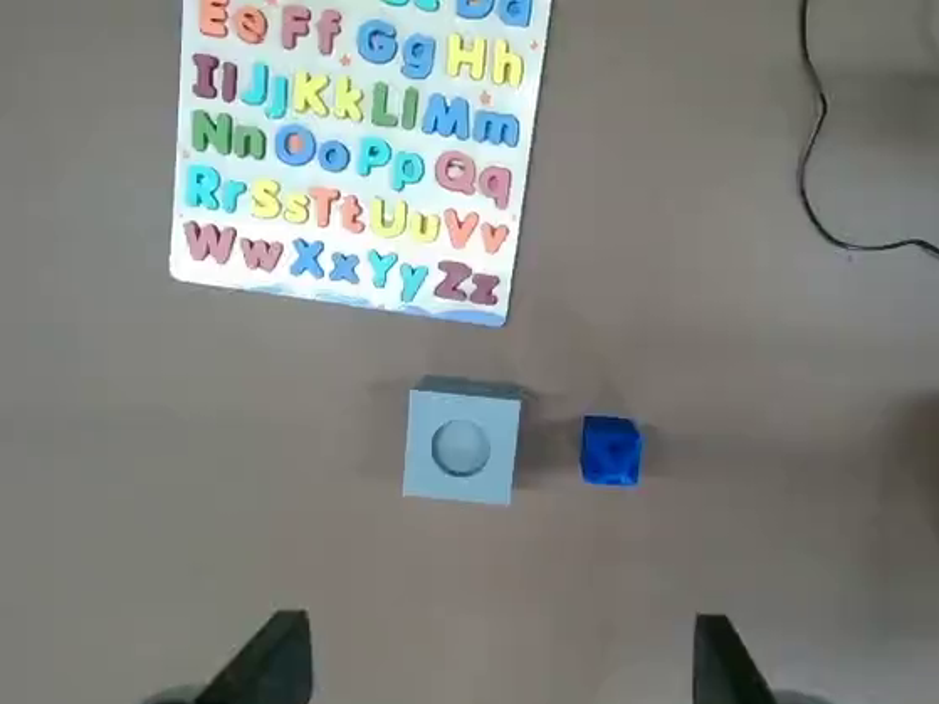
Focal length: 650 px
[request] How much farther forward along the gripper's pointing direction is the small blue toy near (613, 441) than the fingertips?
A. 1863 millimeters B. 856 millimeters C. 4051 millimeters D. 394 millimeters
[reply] D
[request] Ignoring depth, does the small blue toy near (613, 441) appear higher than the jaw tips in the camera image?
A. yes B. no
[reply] A
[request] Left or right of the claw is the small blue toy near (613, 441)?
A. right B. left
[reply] A
